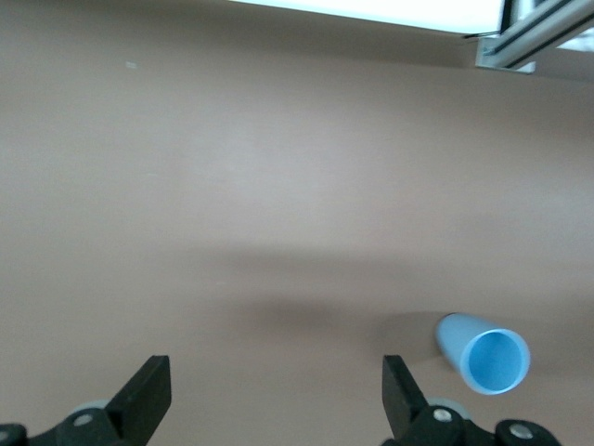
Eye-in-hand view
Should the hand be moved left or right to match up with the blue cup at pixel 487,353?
Right.
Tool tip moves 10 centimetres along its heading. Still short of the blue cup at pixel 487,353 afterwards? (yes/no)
Yes.
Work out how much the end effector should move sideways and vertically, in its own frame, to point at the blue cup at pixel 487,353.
26.0 centimetres to the right, then 13.3 centimetres down.
